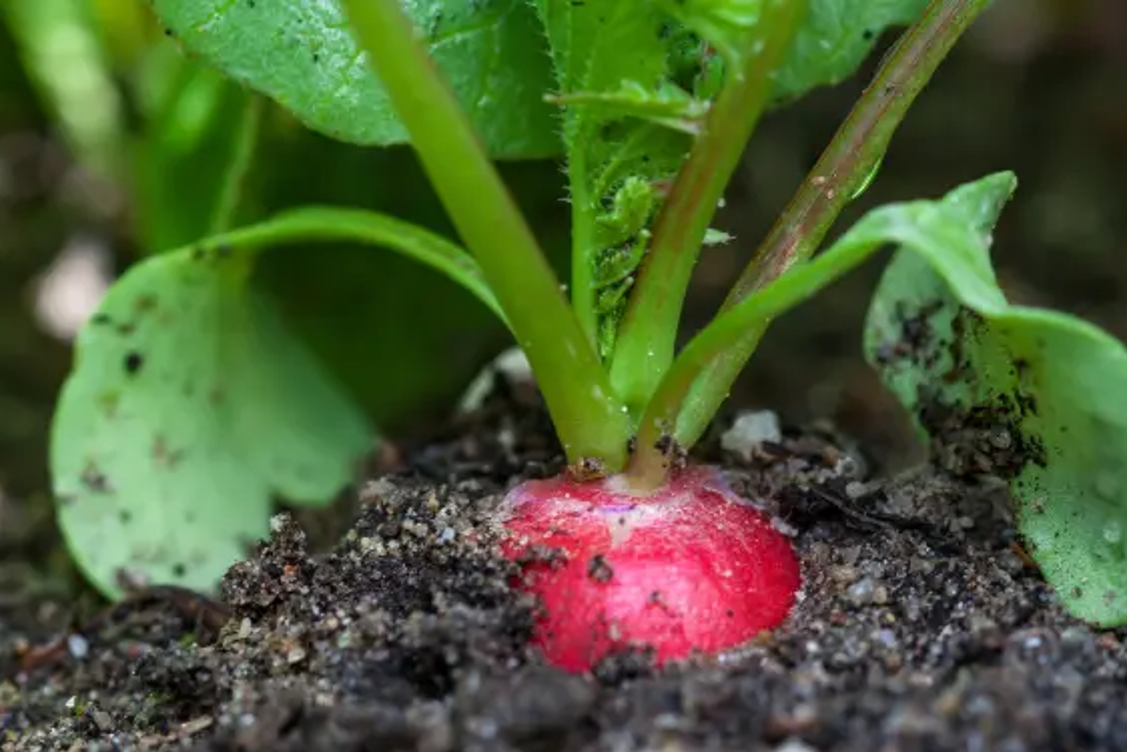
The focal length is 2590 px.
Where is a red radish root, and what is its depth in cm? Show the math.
Pixel: (648, 566)
Opposite edges: (504, 552), (799, 578)
Size in pixels = √((799 − 504)² + (578 − 552)²) = 296 px
Real size ≈ 2.6 cm
Distance = focal length × real size / size in pixels = 2590 × 2.6 / 296 = 22.8 cm
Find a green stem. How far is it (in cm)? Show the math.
Pixel: (738, 335)
Opposite edges: (628, 472), (879, 235)
Size in pixels = √((879 − 628)² + (472 − 235)²) = 345 px
Real size ≈ 3.0 cm
Distance = focal length × real size / size in pixels = 2590 × 3.0 / 345 = 22.5 cm
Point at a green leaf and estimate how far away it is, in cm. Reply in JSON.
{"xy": [1001, 398], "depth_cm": 23.3}
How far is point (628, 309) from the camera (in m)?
0.239
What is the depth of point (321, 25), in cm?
24.9
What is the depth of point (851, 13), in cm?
25.1
